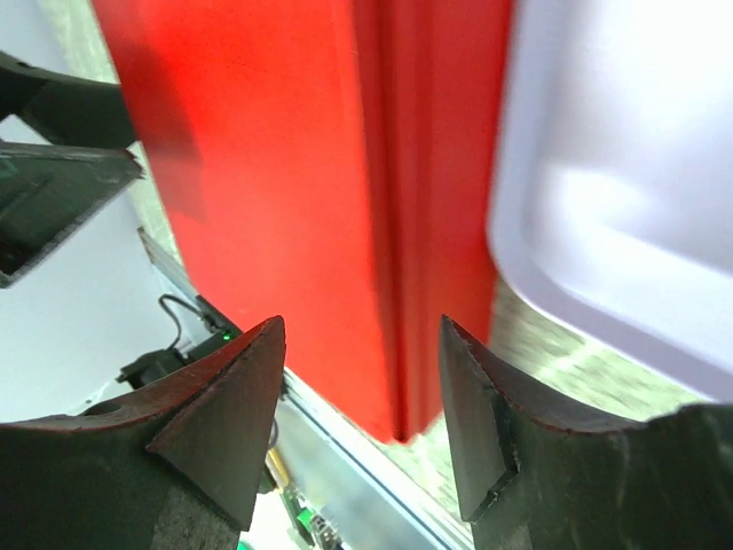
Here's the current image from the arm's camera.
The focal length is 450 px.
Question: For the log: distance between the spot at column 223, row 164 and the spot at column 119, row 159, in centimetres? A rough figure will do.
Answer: 5 centimetres

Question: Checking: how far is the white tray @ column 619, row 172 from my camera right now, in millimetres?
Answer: 144 millimetres

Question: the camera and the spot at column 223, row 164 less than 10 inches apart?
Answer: Yes

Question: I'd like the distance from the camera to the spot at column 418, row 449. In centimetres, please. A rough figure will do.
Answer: 38 centimetres

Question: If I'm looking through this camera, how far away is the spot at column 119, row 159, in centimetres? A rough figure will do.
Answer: 20 centimetres

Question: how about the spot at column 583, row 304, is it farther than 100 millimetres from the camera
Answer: Yes

